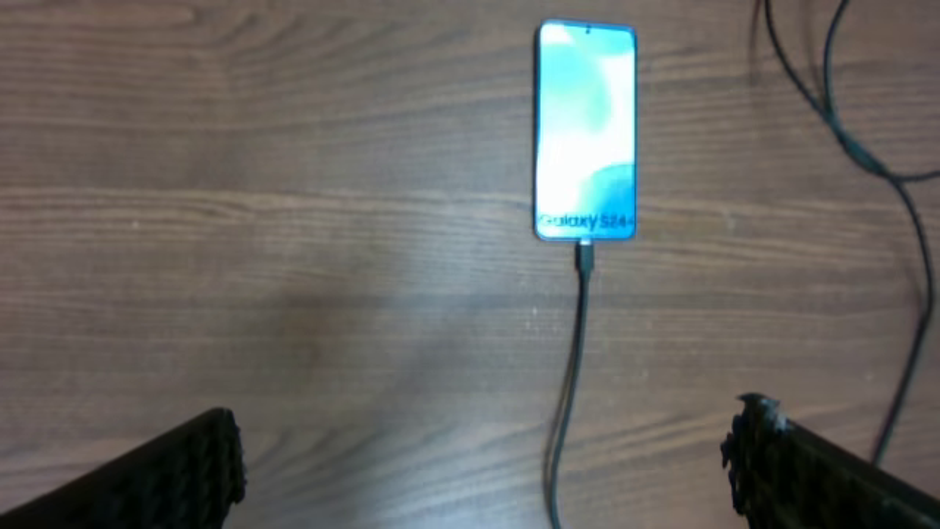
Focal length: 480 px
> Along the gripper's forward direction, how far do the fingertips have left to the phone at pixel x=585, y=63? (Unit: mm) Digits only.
305
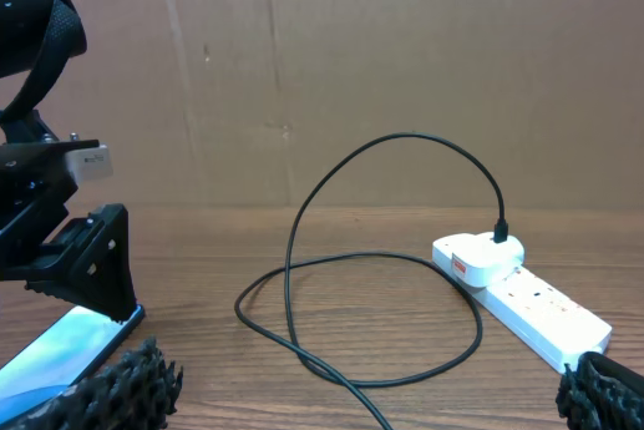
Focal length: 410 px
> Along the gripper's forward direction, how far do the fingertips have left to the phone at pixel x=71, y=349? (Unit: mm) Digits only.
199
